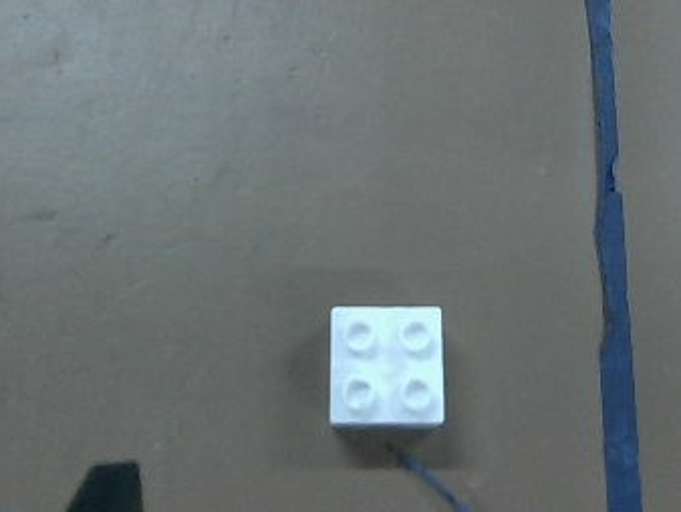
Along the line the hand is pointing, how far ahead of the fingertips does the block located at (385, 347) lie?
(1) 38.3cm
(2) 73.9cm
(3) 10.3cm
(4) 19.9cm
(3) 10.3cm
